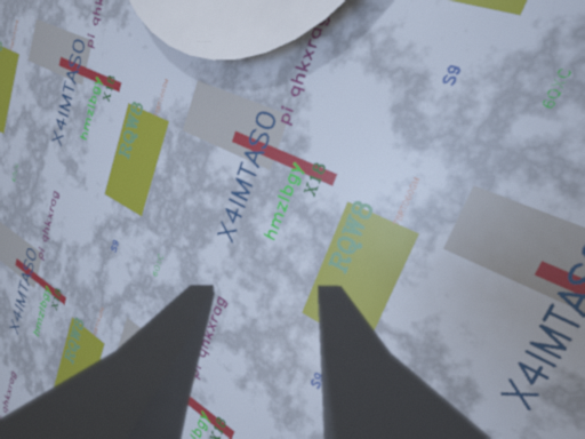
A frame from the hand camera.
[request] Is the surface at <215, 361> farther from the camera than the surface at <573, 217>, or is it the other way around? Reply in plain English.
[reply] Of the two, the surface at <215, 361> and the surface at <573, 217>, the farther is the surface at <215, 361>.
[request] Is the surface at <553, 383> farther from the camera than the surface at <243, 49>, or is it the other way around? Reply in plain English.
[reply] Of the two, the surface at <553, 383> and the surface at <243, 49>, the farther is the surface at <243, 49>.
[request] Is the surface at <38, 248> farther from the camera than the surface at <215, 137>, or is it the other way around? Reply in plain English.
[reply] Of the two, the surface at <38, 248> and the surface at <215, 137>, the farther is the surface at <38, 248>.
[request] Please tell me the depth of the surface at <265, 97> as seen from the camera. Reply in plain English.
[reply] The surface at <265, 97> has a depth from the camera of 29.5 cm.
